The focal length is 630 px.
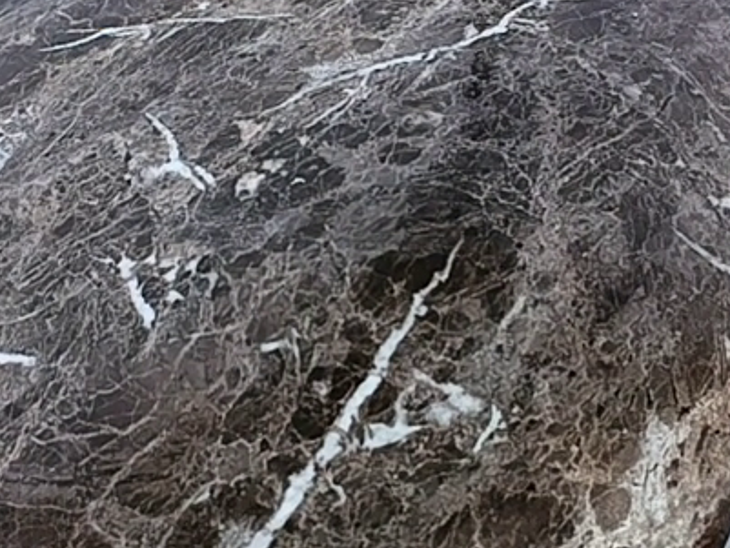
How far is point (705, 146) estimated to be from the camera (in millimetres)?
277

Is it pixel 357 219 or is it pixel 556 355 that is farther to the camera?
pixel 357 219

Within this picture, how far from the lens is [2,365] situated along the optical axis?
236 mm

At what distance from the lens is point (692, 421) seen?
207 mm

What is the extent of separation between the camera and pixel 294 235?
26.2cm

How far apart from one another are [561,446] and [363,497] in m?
0.07

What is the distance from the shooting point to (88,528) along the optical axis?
19.9 centimetres

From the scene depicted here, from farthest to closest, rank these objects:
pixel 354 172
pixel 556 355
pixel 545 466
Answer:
pixel 354 172, pixel 556 355, pixel 545 466

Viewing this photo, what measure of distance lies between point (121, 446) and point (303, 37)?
0.24m

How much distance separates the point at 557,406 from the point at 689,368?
2.24 inches

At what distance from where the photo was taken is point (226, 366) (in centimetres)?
23.2

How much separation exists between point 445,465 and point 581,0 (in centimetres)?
29.2

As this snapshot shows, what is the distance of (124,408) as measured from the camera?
0.734 ft

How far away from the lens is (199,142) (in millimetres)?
295

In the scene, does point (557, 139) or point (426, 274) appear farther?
point (557, 139)

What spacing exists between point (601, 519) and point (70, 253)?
0.805ft

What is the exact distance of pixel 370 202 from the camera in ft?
0.88

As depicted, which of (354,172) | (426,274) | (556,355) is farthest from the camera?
(354,172)

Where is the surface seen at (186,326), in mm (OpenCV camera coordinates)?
(-71, 21, 241)

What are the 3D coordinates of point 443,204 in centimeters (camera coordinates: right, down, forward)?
(3.4, -3.0, 26.6)

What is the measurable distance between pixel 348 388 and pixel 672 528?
12.8cm

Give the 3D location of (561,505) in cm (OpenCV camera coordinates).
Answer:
(6.7, 7.9, 19.6)

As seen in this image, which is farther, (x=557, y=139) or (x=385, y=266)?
(x=557, y=139)
